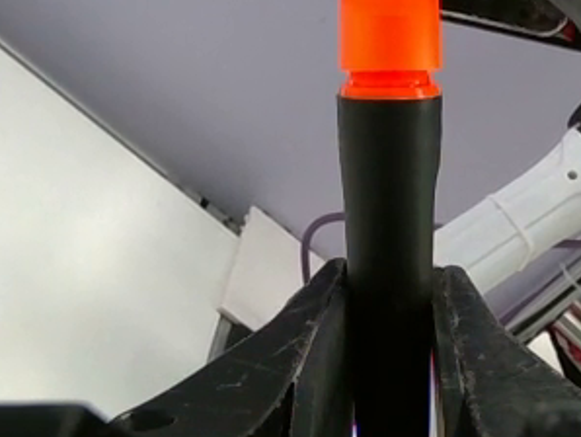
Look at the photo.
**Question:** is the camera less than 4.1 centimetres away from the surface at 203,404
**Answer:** no

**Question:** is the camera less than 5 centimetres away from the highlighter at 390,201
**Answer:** no

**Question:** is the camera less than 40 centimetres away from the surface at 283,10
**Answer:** no

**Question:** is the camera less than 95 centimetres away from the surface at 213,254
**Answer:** yes

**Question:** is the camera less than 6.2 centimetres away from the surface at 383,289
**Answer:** no

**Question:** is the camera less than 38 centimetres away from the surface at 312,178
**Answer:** no

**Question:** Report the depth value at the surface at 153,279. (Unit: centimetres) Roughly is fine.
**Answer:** 61

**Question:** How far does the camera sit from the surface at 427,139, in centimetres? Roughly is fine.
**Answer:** 12

